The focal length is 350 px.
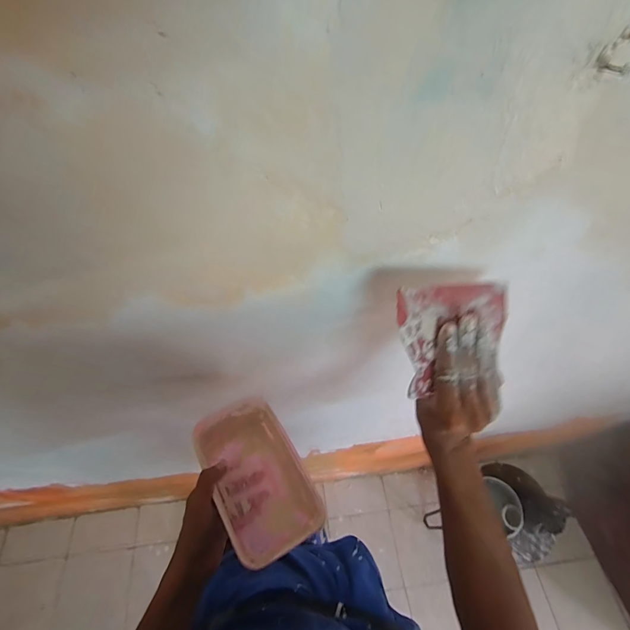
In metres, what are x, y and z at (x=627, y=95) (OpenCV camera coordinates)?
(0.209, -0.146, 0.231)

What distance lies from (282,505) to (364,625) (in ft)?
0.511

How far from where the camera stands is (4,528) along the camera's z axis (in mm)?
1524

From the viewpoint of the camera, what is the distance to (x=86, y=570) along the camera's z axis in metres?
1.514

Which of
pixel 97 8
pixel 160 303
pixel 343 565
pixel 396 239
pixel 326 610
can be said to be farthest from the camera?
pixel 343 565

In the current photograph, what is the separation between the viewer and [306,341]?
1.496 feet

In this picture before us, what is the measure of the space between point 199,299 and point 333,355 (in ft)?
0.731

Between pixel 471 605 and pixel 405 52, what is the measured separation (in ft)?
1.538

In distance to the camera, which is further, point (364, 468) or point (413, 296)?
point (364, 468)

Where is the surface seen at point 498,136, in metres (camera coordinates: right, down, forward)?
(0.129, -0.125, 0.242)

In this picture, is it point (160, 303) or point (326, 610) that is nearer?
point (160, 303)

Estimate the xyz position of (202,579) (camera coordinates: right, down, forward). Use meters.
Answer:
(-0.127, 0.298, 0.389)

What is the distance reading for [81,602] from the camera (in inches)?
57.74

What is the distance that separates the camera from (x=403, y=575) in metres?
1.598

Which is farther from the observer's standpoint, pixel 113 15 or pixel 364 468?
pixel 364 468

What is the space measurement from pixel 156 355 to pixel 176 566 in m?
0.245

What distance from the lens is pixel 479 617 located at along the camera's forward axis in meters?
0.332

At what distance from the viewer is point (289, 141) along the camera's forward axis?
22.8cm

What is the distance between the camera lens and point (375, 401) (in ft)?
3.319

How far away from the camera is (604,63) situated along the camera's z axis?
21.0cm

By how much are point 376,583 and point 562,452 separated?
162.3 cm

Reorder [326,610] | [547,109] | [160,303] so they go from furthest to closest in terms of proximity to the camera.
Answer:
[326,610], [160,303], [547,109]

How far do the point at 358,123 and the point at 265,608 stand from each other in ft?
1.645
